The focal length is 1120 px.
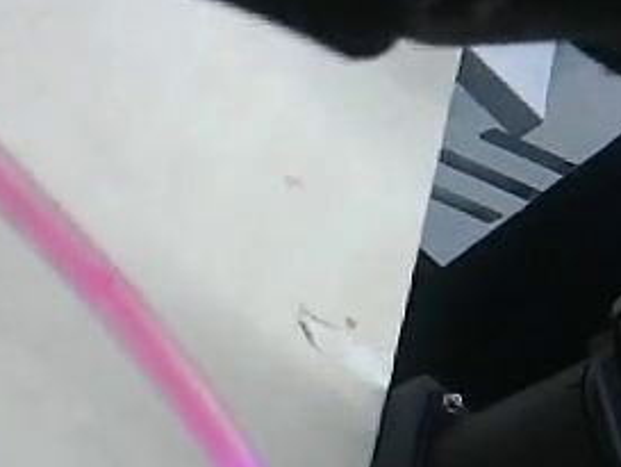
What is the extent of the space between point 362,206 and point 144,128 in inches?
5.50

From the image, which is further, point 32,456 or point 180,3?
point 180,3

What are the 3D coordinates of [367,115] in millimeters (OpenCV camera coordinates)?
(33, -68, 656)

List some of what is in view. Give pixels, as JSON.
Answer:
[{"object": "stick", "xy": [35, 233]}]

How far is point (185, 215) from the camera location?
19.98 inches

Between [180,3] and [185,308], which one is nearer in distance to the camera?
[185,308]

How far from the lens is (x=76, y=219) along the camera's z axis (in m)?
0.46

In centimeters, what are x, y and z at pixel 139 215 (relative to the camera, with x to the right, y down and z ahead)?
(-7.5, -0.8, 48.8)

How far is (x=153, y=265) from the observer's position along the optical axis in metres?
0.48

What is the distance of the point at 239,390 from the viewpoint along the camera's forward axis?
18.58 inches

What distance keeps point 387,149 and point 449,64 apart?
0.13 meters

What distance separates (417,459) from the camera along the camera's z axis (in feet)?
1.58

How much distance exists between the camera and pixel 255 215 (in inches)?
21.27

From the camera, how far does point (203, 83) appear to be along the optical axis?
0.57m

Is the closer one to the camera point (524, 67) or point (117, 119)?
point (117, 119)

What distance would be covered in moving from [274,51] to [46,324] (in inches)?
10.01

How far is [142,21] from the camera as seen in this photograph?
0.56 m

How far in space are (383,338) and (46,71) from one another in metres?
0.20
